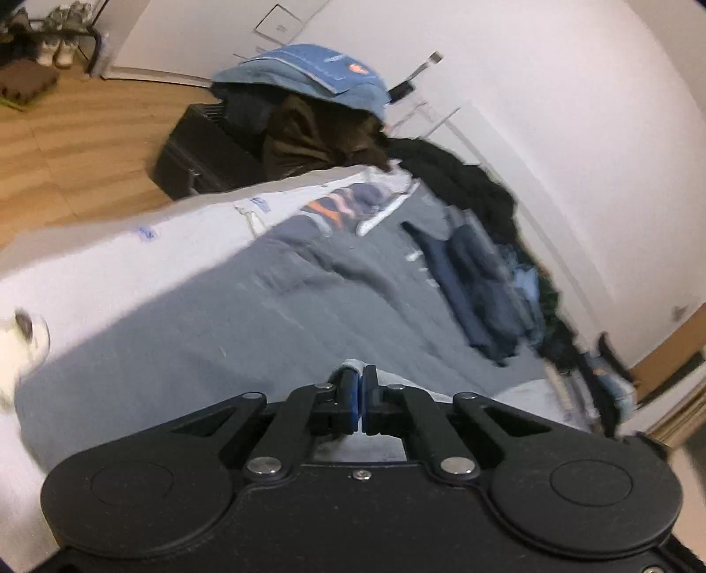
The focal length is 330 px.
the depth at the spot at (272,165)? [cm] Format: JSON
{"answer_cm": 74.8}
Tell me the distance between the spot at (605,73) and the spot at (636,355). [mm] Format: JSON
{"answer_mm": 2026}
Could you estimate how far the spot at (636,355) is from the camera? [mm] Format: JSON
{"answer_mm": 1850}
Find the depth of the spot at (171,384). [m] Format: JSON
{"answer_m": 0.134}
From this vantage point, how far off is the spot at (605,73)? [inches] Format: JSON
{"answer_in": 49.7}
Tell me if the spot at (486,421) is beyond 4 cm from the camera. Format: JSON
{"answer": true}
